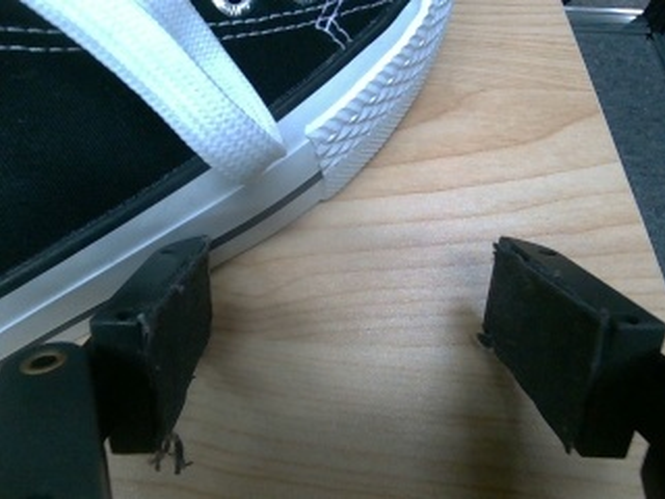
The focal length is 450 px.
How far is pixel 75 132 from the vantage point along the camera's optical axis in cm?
7.7

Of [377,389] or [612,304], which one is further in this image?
[377,389]

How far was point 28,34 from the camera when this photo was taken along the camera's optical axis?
0.236ft

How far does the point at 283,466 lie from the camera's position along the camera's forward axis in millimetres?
92

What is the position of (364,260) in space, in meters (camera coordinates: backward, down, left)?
(-0.115, 0.003, -0.008)

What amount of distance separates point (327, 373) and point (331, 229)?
0.037 metres

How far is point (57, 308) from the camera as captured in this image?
85 mm

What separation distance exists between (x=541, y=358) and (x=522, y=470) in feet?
0.109

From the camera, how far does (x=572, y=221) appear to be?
123mm

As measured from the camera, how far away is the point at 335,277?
0.369ft

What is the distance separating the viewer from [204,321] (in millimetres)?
84

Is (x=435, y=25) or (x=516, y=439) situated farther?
(x=435, y=25)

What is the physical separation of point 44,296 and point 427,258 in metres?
0.086

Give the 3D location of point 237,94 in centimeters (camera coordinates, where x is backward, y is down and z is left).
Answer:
(-8.0, -2.8, 1.7)

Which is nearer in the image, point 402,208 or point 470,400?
point 470,400

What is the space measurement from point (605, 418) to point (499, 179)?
76mm

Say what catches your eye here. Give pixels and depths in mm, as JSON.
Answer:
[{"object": "board", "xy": [364, 344], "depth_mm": 105}]

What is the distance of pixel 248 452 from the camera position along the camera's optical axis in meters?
0.093
